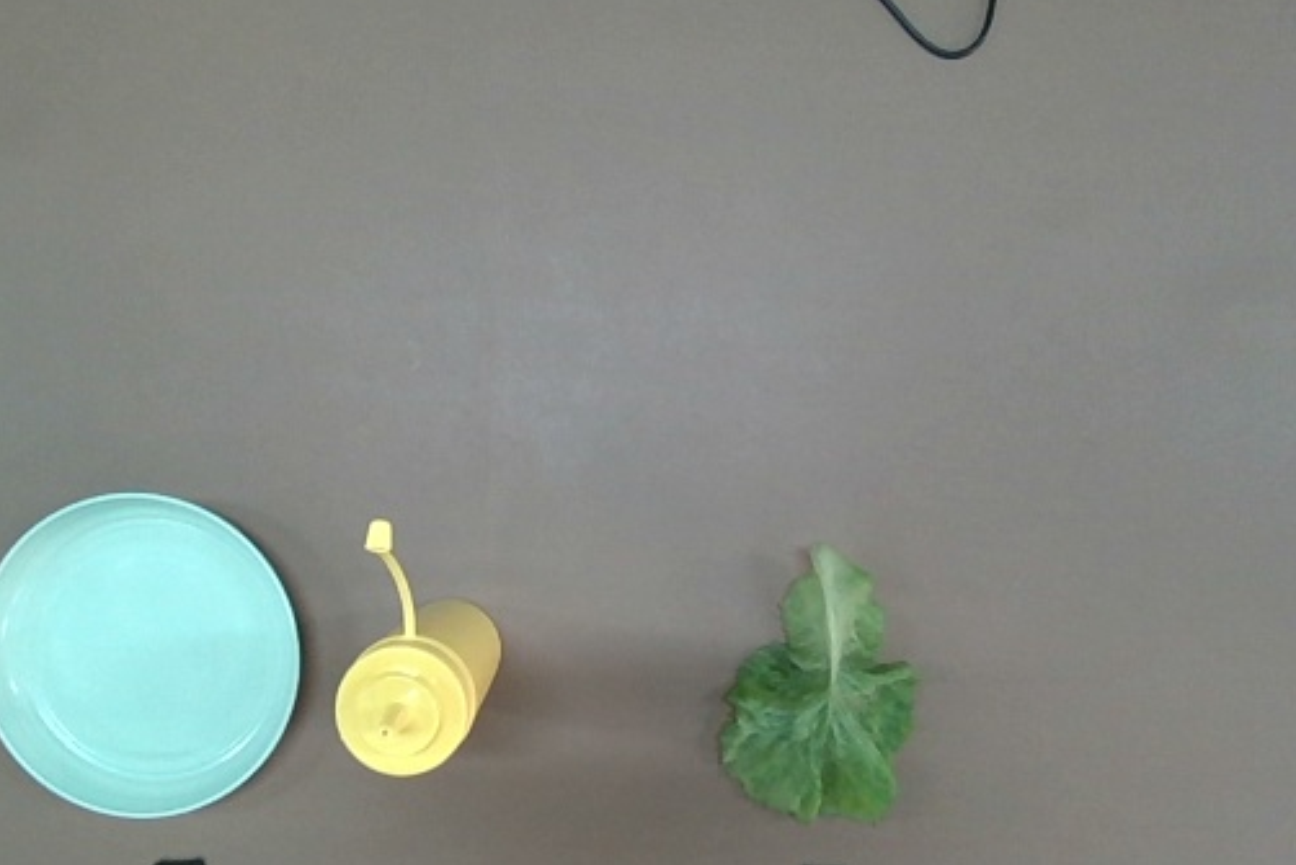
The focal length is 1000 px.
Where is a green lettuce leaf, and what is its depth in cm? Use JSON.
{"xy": [817, 729], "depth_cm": 60.9}
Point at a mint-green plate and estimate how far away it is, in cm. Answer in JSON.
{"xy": [135, 620], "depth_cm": 61.6}
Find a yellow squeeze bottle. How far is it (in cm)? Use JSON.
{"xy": [409, 698], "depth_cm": 44.8}
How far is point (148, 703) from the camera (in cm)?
61.9
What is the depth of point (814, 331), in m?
0.609
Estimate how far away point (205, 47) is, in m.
0.605
